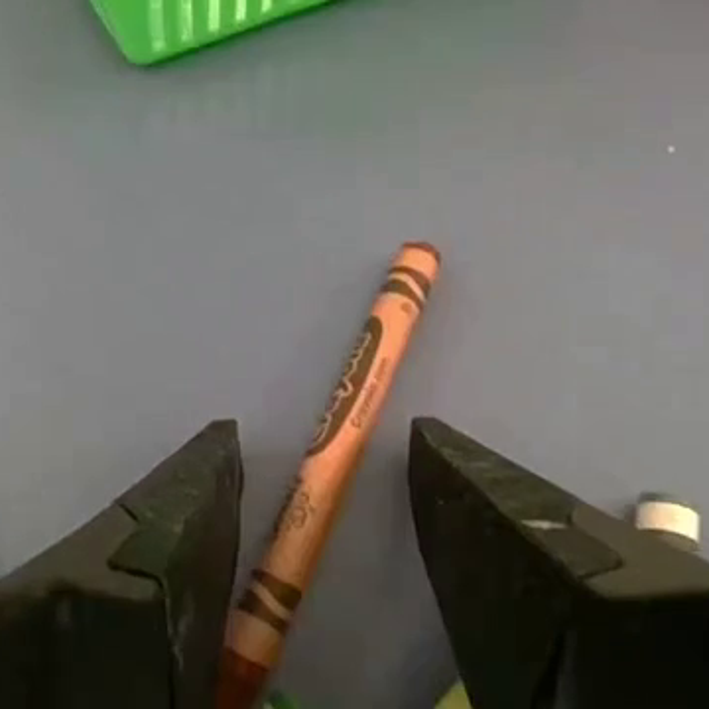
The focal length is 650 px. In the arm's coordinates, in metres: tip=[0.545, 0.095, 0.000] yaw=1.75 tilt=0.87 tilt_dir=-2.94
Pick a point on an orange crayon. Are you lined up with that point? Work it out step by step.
Orange crayon: at (345, 394)
Spot straight below the gripper: (323, 459)
Error right in the picture ~ 0.004 m
Error up in the picture ~ 0.008 m
Picture right, in the arm's axes = (cos(yaw), sin(yaw)) = (cos(1.75), sin(1.75)) = (-0.178, 0.984)
Picture up, in the arm's axes = (-sin(yaw), cos(yaw)) = (-0.984, -0.178)
Move = error right * picture right + error up * picture up = 0.004 * (-0.178, 0.984) + 0.008 * (-0.984, -0.178) = (-0.009, 0.003) m
New position = tip + move = (0.545, 0.095) + (-0.009, 0.003) = (0.536, 0.098) m
Length of the move = sqrt((-0.009)**2 + 0.003**2) = 0.009 m
Lined up (within 0.02 m)? 0.009 < 0.02, so yes
